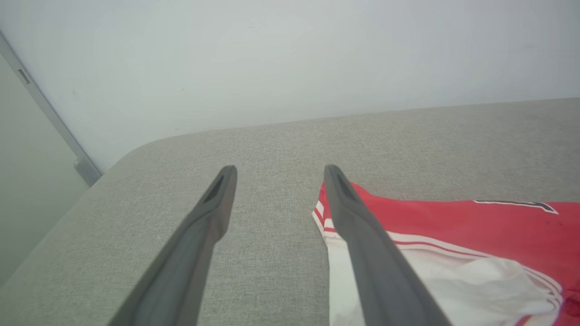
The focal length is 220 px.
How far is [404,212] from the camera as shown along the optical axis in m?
0.22

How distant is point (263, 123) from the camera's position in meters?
0.62

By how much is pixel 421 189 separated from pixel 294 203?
0.470ft

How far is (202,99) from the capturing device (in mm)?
587

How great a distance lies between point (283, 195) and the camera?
0.27 meters

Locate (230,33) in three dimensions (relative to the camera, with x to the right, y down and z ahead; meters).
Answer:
(-0.133, -0.274, 0.493)

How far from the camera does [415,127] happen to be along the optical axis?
35.9 centimetres

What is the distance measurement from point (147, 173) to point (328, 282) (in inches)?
12.74

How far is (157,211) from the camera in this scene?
275mm

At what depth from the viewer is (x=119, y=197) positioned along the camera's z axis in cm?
31.7

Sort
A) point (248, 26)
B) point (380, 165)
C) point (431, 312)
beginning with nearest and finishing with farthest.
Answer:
point (431, 312), point (380, 165), point (248, 26)

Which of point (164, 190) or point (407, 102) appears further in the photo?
point (407, 102)

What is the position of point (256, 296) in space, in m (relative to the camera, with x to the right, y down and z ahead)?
(-0.028, 0.118, 0.182)

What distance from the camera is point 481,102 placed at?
22.73 inches

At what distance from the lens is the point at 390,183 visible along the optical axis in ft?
0.85

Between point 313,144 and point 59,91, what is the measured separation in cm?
73.1

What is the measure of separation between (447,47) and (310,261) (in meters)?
0.58

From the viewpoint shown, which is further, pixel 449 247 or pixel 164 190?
pixel 164 190

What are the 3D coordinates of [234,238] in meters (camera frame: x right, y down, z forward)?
(-0.057, 0.086, 0.228)

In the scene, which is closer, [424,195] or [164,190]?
[424,195]

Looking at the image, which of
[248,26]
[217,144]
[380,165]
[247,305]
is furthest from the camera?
[248,26]

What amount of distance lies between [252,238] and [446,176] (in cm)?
23.3

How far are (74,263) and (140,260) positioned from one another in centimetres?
8.8
